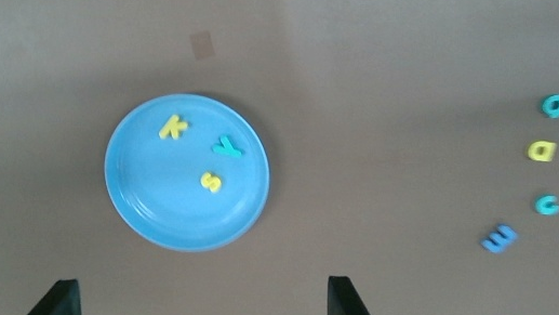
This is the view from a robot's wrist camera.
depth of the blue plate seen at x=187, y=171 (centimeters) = 52.0
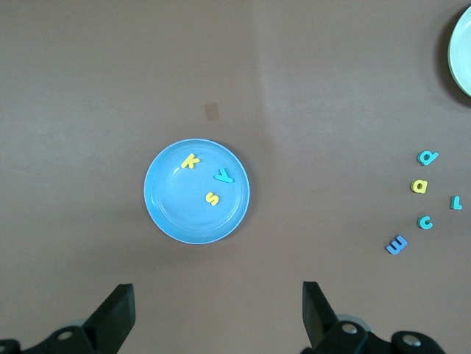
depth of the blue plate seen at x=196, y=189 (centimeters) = 54.9
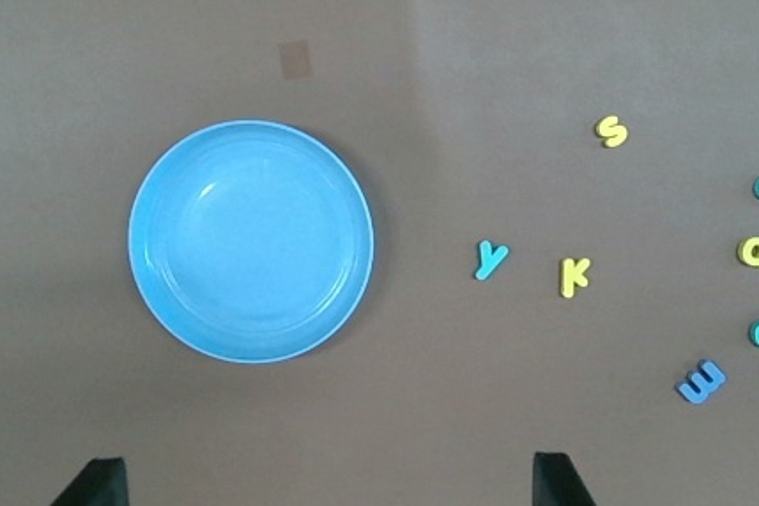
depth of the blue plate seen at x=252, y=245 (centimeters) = 57.1
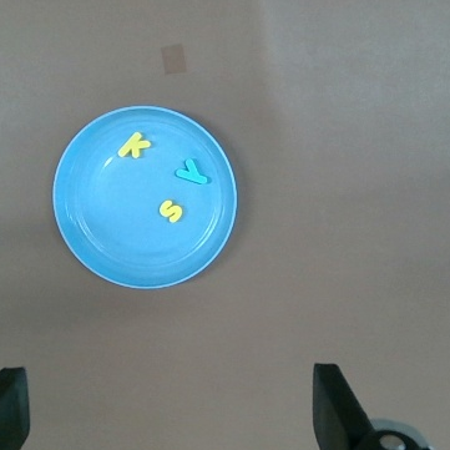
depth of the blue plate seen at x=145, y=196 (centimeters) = 53.6
